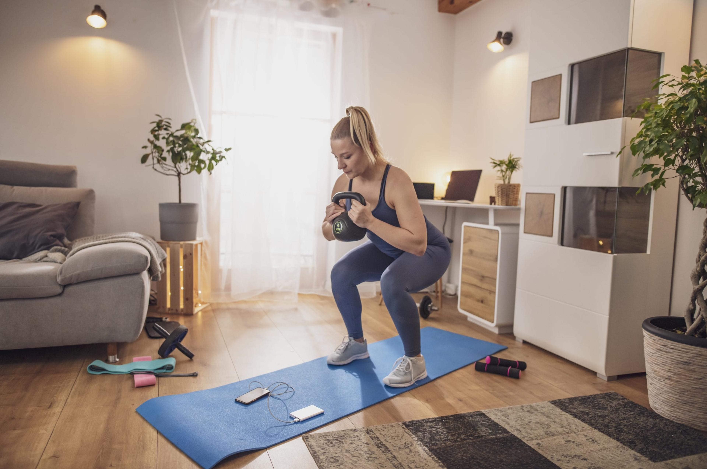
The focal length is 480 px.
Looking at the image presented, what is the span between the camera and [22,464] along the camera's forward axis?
4.57ft

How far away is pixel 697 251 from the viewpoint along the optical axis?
226 centimetres

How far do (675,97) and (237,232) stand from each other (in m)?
2.72

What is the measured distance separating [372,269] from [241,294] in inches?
62.1

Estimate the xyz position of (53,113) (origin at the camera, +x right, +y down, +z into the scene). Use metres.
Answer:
(-2.01, -0.81, 3.24)

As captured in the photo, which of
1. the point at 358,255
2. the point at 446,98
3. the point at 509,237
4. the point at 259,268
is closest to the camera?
the point at 358,255

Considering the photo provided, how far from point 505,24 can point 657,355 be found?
2.66 metres

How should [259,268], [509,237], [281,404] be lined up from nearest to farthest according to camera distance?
[281,404], [509,237], [259,268]

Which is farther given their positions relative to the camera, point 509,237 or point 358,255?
point 509,237

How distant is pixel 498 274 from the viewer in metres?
2.87

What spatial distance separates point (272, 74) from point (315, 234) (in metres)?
1.24

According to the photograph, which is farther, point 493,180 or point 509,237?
point 493,180

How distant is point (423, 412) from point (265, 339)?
3.79ft

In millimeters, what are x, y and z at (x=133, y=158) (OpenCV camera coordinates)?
(-1558, -540, 3412)

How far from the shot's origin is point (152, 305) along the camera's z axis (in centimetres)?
330

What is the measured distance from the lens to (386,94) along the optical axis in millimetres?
4051

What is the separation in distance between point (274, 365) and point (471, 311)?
1425mm

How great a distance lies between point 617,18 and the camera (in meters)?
2.19

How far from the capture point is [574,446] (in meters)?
1.60

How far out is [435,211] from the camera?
13.7ft

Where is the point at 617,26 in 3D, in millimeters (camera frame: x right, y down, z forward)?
(1197, -942, 2188)

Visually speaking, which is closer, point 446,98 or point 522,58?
point 522,58

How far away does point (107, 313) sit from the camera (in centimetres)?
221
